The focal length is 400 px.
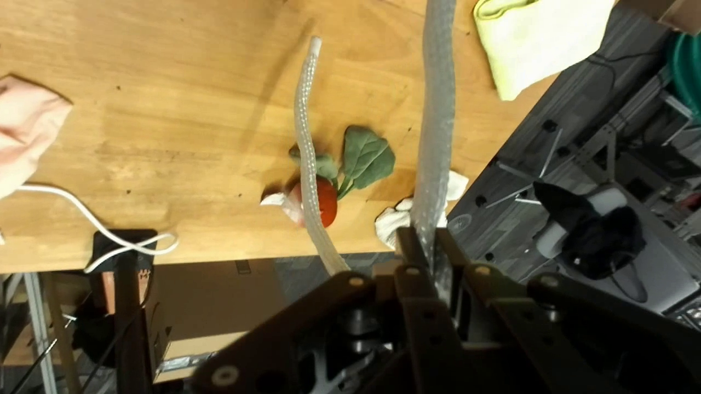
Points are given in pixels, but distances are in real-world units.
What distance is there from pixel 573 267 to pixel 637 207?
470 mm

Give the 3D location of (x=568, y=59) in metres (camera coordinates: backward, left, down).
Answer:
(-0.620, -0.333, -0.216)

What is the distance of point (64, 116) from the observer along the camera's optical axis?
1.320 ft

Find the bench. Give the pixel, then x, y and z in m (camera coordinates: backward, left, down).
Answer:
(187, 126), at (-0.467, 0.192, -0.084)

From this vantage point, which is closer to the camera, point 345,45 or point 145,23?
point 145,23

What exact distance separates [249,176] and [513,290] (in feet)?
1.587

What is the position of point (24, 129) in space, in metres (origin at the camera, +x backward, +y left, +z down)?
(-0.380, 0.310, -0.066)

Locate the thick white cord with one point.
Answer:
[438, 109]

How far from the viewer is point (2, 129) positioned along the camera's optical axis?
1.213ft

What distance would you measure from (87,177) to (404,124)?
1.372 ft

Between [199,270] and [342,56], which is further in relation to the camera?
[199,270]

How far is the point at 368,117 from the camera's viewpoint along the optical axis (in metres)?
0.568

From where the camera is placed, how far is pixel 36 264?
20.69 inches

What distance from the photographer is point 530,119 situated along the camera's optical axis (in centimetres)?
236.3

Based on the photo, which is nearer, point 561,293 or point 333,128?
point 561,293

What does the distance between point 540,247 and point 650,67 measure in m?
1.305

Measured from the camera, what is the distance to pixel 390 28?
476 mm

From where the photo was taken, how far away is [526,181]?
2.758m

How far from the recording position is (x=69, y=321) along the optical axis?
65.05 inches
